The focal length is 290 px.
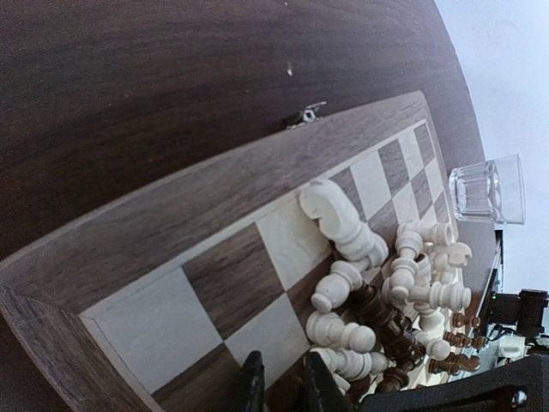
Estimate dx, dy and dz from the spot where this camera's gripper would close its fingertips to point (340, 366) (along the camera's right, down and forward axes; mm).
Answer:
(23, 10, 14)

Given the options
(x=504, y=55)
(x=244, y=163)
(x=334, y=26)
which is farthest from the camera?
(x=504, y=55)

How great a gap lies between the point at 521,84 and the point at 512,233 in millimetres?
357

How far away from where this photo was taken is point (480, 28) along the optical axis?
0.42 m

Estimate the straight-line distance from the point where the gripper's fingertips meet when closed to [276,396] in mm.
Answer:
19

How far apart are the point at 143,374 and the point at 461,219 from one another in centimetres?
36.5

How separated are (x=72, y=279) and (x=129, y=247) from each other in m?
0.02

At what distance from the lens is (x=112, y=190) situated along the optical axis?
0.09m

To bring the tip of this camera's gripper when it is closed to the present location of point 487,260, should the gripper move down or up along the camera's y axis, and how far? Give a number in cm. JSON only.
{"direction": "down", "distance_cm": 3.8}

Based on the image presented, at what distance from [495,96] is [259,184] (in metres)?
0.63

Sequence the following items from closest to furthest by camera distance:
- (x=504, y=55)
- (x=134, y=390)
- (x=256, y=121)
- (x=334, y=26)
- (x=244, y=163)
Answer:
(x=134, y=390), (x=244, y=163), (x=256, y=121), (x=334, y=26), (x=504, y=55)

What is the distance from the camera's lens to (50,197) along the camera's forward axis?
0.08 m

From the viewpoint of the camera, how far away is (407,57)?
26.4cm

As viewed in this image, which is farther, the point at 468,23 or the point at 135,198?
the point at 468,23

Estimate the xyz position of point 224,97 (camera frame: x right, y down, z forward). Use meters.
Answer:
(-0.026, -0.053, 0.122)

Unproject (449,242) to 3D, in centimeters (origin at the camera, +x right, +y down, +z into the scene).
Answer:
(9.3, 1.6, 14.4)

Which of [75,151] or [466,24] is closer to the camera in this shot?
[75,151]

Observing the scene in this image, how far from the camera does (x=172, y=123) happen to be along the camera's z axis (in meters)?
0.11

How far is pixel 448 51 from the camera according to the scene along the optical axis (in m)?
0.40

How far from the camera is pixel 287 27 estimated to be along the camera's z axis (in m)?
0.15

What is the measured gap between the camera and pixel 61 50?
0.245 ft

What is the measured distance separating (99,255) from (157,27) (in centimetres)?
9.8

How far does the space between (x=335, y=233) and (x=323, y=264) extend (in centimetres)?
1.7

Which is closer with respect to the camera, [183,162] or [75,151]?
[75,151]

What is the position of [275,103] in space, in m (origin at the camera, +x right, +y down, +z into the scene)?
(-0.003, -0.057, 0.141)

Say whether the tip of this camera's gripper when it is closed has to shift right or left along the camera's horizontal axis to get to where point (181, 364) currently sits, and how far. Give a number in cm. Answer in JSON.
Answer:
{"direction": "left", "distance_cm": 3.3}

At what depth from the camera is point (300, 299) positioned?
11.2 cm
